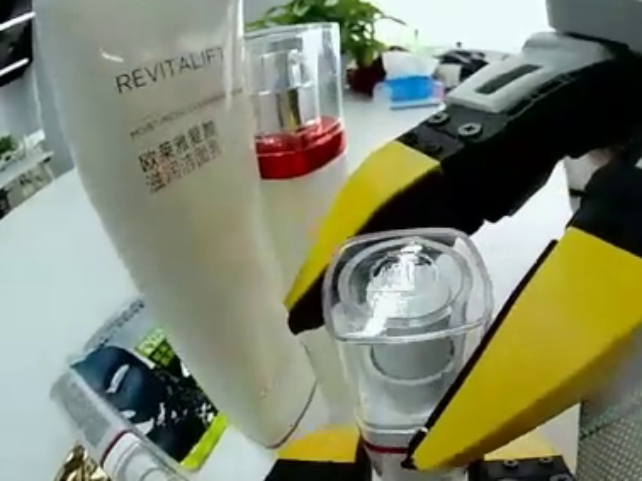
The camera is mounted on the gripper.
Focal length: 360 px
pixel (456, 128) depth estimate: 8.2 cm.
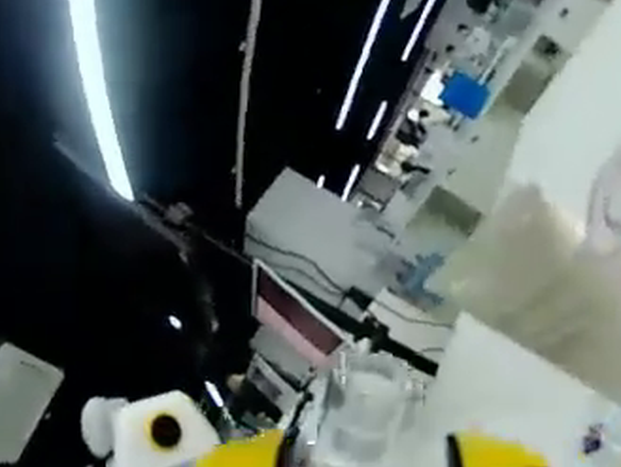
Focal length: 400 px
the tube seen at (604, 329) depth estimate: 8.6 cm.
